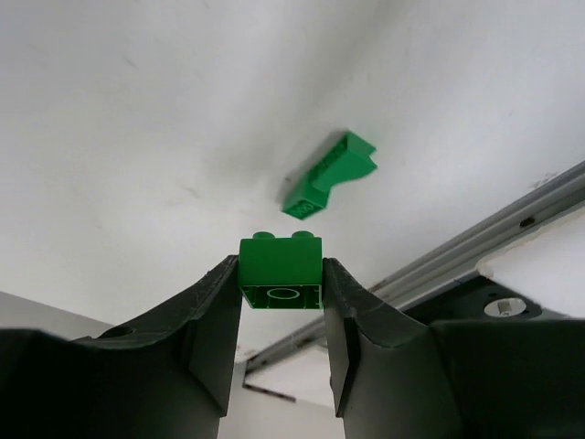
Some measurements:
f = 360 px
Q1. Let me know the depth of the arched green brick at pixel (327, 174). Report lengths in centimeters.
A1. 18.7

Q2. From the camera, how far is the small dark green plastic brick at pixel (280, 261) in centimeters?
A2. 13.1

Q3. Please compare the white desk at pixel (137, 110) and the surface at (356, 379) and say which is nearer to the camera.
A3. surface at (356, 379)

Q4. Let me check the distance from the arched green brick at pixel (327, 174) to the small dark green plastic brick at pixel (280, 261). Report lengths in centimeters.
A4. 7.2

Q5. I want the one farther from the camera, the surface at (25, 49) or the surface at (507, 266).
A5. surface at (507, 266)

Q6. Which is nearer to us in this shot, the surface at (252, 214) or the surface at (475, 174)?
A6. surface at (475, 174)

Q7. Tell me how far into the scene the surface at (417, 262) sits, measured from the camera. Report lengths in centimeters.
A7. 26.3

